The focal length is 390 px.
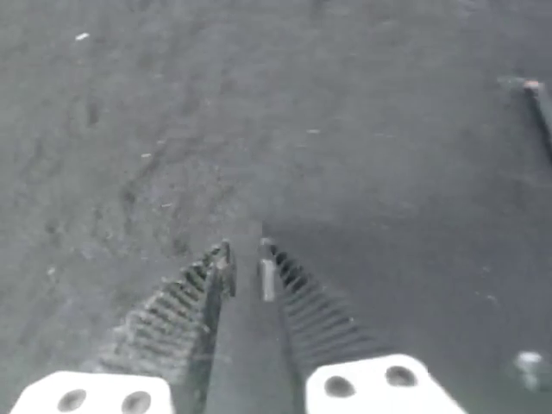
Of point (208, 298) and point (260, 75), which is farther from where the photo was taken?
point (260, 75)

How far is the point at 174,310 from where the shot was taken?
0.095 m

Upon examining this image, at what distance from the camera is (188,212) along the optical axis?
14.0 cm

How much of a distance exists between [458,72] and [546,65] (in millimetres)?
30

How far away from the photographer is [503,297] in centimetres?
14.0

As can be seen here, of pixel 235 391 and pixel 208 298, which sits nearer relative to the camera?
pixel 208 298

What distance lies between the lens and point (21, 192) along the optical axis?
141mm

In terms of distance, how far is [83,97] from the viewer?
0.138m

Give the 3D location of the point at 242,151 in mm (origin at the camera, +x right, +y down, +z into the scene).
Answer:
(-10, -18, 138)

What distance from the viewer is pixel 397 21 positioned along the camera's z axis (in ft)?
0.438

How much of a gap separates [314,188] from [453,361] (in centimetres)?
8.0

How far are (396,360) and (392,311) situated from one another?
0.065 m

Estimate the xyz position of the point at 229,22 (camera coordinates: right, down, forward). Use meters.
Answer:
(-0.014, -0.061, 0.135)

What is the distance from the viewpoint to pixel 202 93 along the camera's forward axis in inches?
5.38

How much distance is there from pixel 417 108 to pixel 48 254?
0.141 m

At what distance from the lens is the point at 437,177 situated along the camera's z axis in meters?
0.137

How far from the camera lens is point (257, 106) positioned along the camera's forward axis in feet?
0.448

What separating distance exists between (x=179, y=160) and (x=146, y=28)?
0.153 ft

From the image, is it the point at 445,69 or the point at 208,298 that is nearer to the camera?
the point at 208,298

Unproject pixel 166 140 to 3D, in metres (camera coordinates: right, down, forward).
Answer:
(-0.037, -0.022, 0.138)

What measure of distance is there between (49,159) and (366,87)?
114 millimetres
